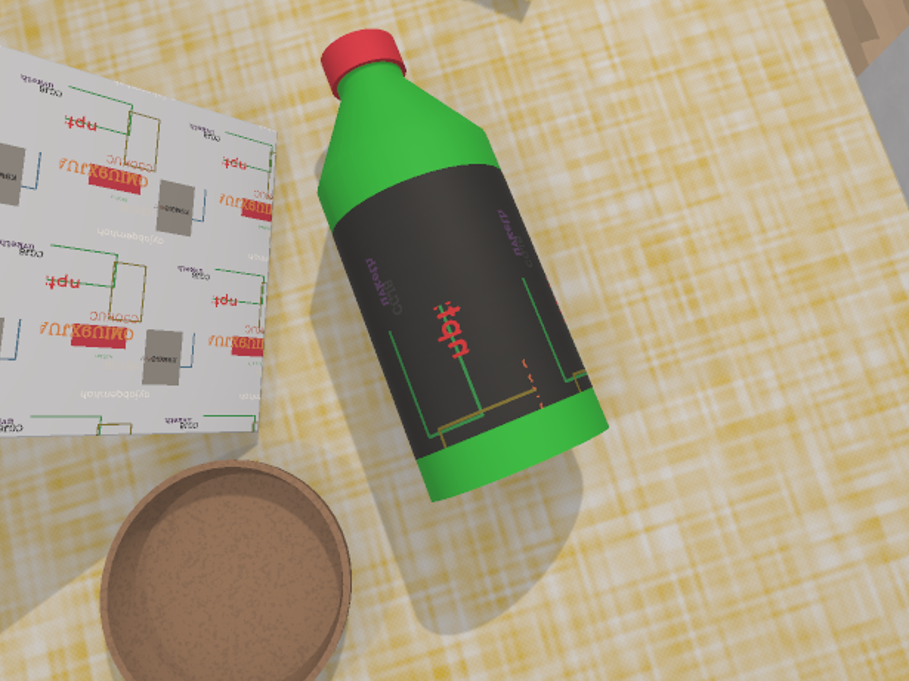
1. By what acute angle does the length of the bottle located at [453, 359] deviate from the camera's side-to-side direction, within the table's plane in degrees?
69
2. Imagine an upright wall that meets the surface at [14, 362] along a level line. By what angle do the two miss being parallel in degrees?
41
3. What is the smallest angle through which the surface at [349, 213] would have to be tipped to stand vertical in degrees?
49
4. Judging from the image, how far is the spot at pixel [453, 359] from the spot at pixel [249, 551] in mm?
126
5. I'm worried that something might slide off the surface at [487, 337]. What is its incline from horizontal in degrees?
10
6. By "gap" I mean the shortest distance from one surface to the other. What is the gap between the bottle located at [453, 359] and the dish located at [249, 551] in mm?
40
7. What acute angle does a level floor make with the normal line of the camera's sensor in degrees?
82
